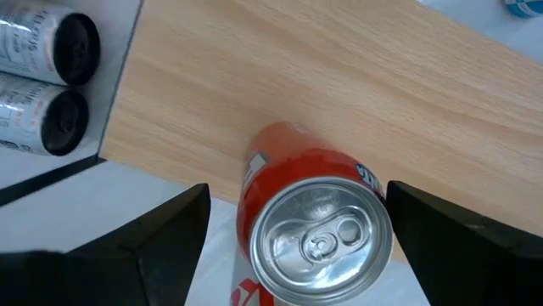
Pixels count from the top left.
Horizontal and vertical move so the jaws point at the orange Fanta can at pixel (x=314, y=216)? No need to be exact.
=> right 6 millimeters / down 4 millimeters
